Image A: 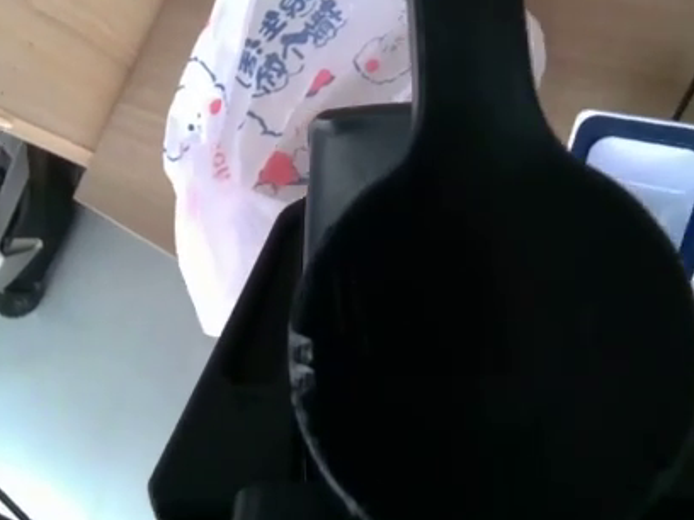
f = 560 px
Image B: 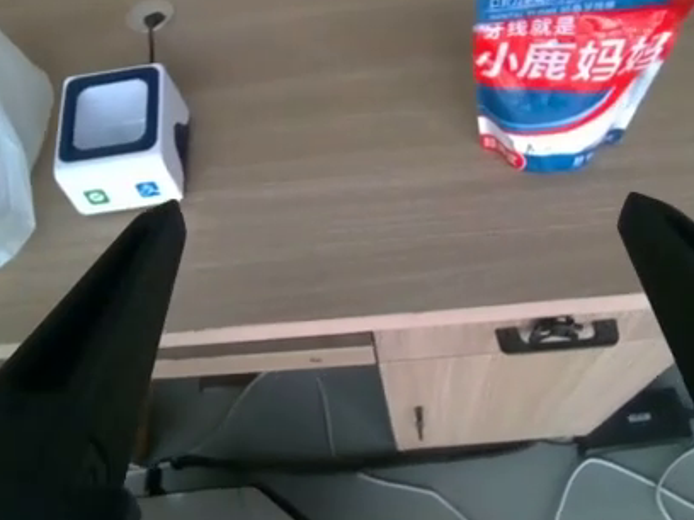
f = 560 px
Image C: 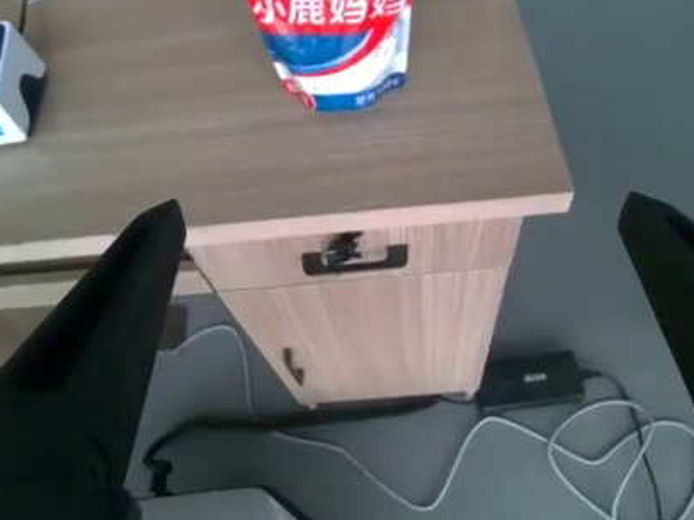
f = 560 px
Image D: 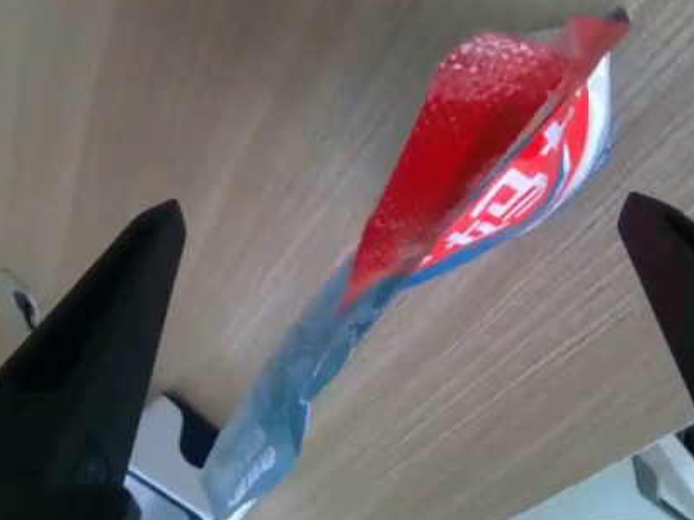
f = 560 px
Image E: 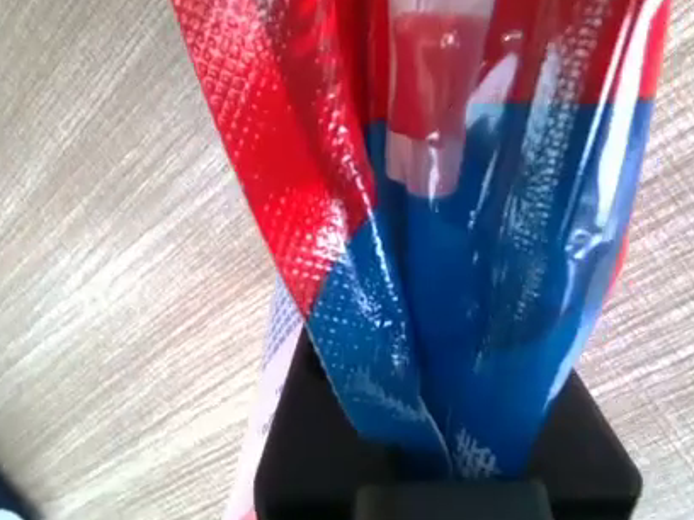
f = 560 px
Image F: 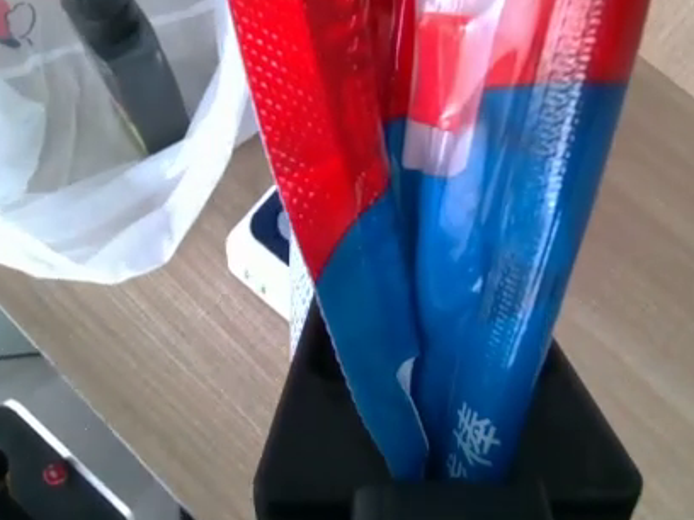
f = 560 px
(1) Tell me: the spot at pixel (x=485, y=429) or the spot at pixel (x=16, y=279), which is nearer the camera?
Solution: The spot at pixel (x=485, y=429)
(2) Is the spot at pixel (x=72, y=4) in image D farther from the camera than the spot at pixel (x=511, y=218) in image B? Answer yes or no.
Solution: No
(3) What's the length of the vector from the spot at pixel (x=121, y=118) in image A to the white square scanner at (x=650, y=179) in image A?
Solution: 60.8 cm
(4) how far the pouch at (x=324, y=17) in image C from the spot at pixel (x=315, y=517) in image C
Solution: 89.1 cm
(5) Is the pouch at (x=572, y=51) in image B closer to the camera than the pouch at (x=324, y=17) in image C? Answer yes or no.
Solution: Yes
